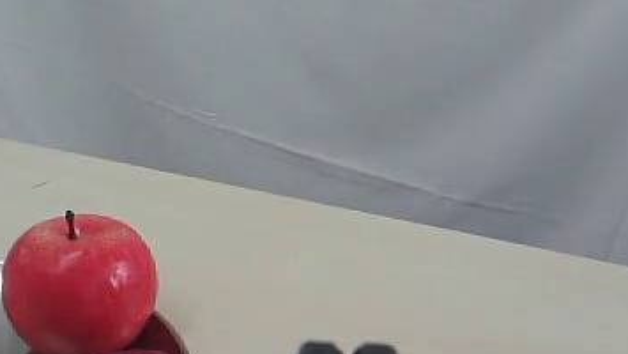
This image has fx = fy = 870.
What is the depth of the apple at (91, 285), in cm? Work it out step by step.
True size ≈ 8.4 cm
Opposite edges: (2, 285), (160, 285)
Size in the image = 160 − 2 = 158 px
Depth = focal length × true size ÷ size in the image = 870 × 8.4 ÷ 158 = 46.3 cm
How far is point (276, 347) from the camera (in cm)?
52.9
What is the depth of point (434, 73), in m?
1.013
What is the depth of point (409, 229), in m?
0.709
